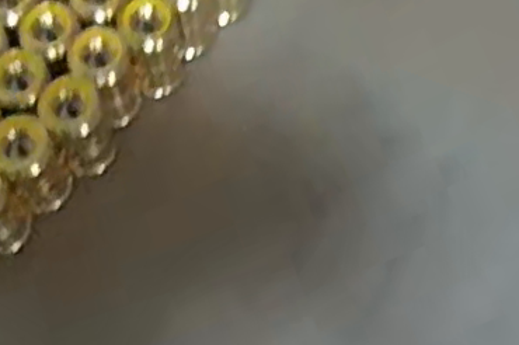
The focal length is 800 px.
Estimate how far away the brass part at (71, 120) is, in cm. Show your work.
Edge pixels: (52, 80), (109, 166)
Actual size ~ 5.6 cm
Apparent size = sqrt((109 - 52)**2 + (166 - 80)**2) = 103 px
Distance = focal length * actual size / apparent size = 800 * 5.6 / 103 = 43.5 cm
